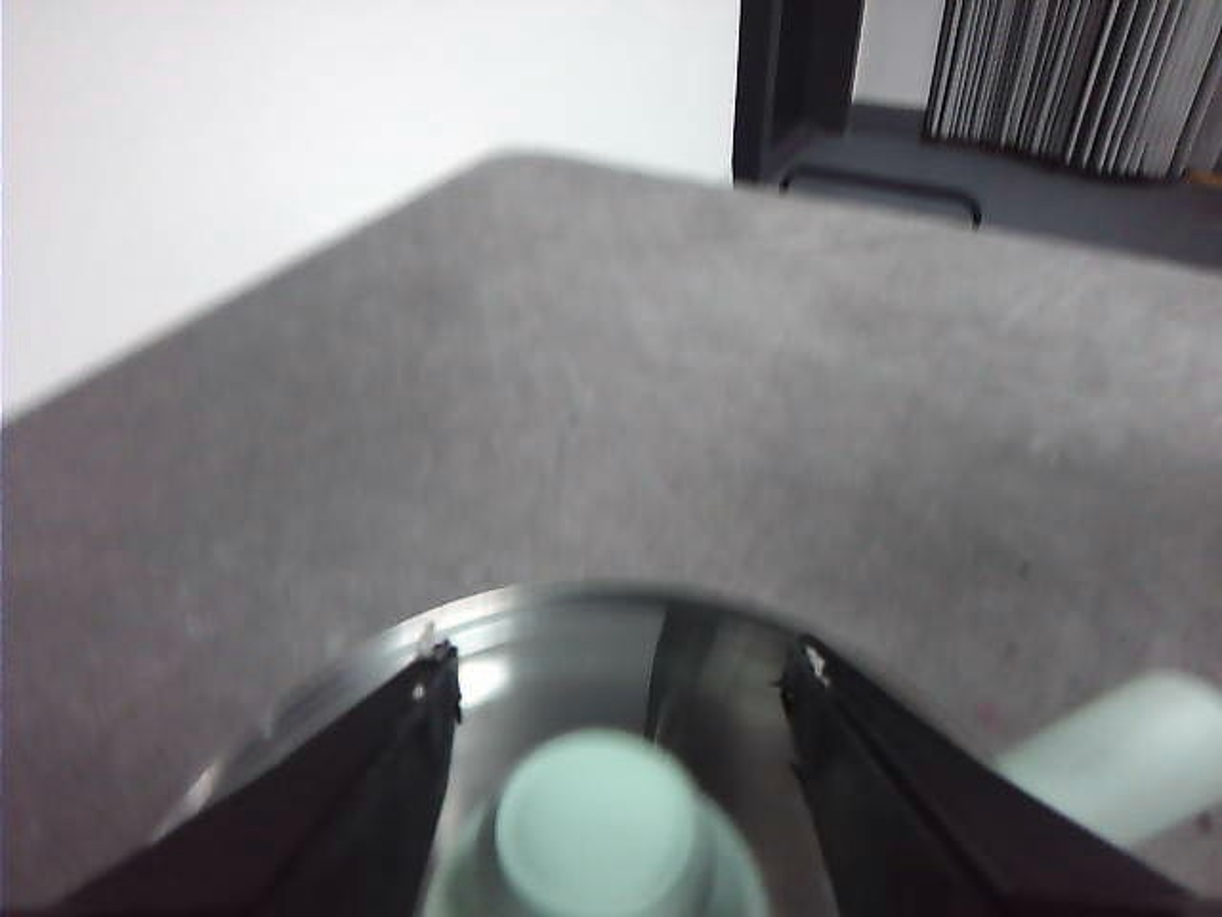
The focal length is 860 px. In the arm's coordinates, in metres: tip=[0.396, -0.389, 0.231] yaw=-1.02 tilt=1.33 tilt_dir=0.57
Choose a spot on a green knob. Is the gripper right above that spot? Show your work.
Green knob: pixel (596, 826)
Spot straight below the gripper: (637, 721)
Gap right in the picture ~ -0.006 m
Gap up in the picture ~ -0.017 m
Picture right, in the arm's axes = (cos(yaw), sin(yaw)) = (cos(-1.02), sin(-1.02)) = (0.523, -0.852)
Picture up, in the arm's axes = (-sin(yaw), cos(yaw)) = (0.852, 0.523)
Move = gap right * picture right + gap up * picture up = -0.006 * (0.523, -0.852) + (-0.017) * (0.852, 0.523) = (-0.018, -0.004) m
Target = tip + move = (0.396, -0.389) + (-0.018, -0.004) = (0.378, -0.393) m
Distance to move = sqrt((-0.018)**2 + (-0.004)**2) = 0.018 m
Lined up (within 0.02 m)? 0.018 < 0.02, so yes
